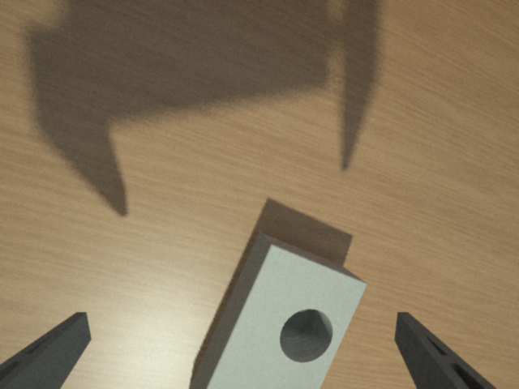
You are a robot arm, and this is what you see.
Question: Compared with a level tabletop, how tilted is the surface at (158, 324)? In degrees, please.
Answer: 0

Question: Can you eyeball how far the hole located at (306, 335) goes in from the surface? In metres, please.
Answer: 0.024

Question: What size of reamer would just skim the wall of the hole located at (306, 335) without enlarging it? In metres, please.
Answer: 0.028

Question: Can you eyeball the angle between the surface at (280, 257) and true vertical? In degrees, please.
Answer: 90

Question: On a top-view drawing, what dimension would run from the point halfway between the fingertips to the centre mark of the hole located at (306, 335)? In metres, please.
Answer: 0.049

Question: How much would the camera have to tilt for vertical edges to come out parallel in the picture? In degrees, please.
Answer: 76

